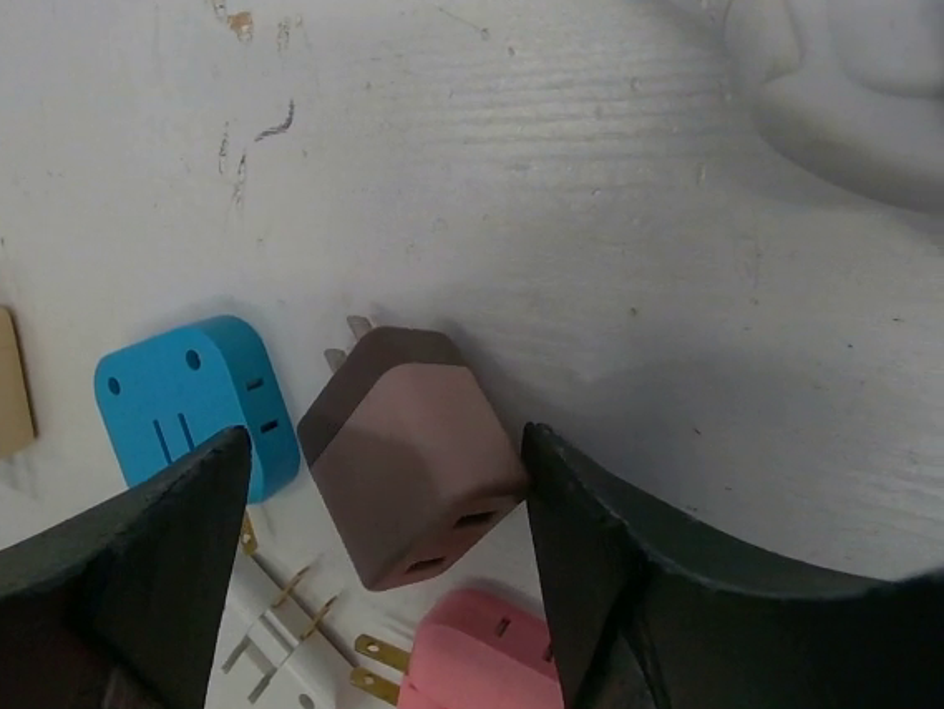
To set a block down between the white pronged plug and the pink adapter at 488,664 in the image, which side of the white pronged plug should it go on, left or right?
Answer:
right
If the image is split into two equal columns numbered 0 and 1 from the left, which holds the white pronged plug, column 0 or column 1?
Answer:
column 0
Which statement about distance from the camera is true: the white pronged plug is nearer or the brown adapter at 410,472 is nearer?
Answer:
the brown adapter is nearer
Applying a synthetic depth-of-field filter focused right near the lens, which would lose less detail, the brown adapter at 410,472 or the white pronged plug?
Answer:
the brown adapter
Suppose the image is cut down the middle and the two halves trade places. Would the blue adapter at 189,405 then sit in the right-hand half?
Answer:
yes
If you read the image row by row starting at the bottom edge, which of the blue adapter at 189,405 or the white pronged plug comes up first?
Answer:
the white pronged plug
